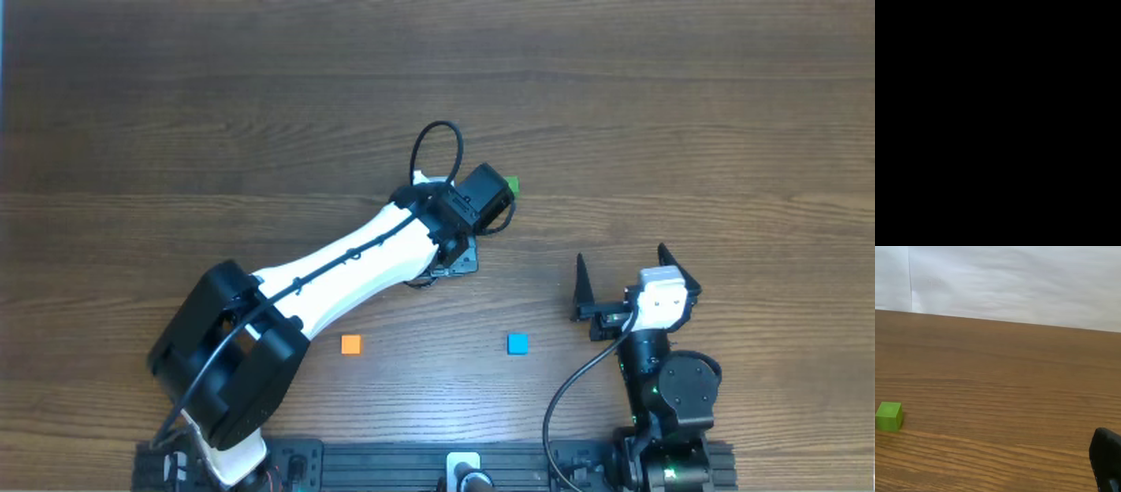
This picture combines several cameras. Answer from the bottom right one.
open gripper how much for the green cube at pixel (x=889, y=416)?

~33 mm

